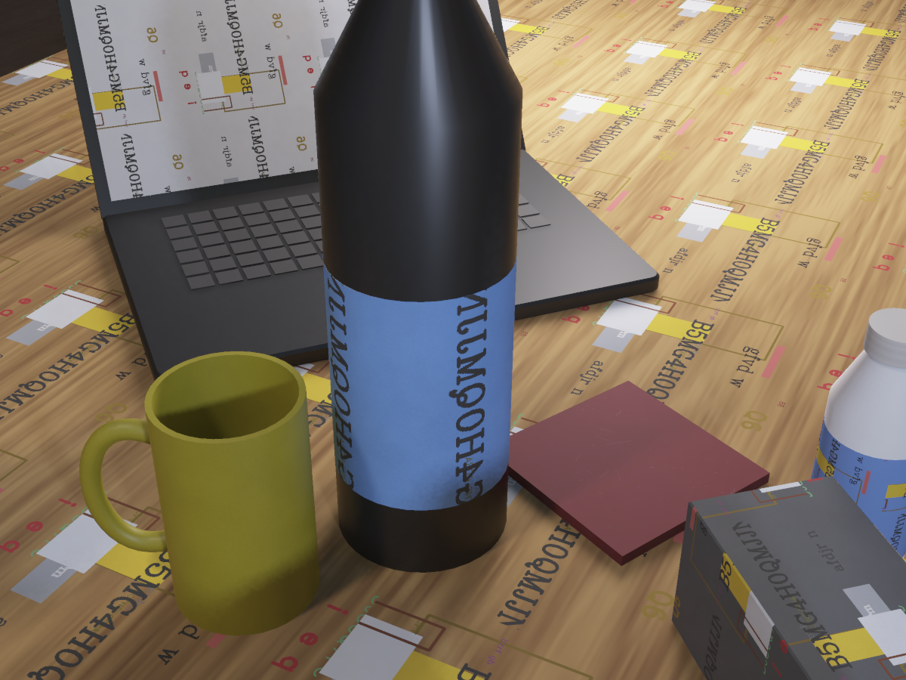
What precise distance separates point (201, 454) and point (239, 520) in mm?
39

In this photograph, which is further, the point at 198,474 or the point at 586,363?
the point at 586,363

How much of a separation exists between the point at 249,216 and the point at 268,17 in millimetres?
163

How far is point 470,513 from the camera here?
58.8 centimetres

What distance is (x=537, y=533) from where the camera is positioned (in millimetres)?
624

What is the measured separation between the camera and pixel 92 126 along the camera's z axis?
0.895 m

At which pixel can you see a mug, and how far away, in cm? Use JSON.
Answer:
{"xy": [223, 489], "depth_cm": 51.7}

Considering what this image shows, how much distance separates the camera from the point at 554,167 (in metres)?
1.002

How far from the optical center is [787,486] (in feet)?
1.775

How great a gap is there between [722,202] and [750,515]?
0.469 m

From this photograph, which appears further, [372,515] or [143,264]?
[143,264]

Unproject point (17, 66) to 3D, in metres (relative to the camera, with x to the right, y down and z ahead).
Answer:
(-1.209, -0.758, 3.379)

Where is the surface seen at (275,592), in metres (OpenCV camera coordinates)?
(-0.081, 0.115, 0.556)

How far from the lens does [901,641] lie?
46.4 cm

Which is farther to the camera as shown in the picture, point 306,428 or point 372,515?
point 372,515

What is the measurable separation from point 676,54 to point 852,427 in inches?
30.07

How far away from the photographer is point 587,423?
2.273 feet

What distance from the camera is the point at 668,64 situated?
1.208 metres
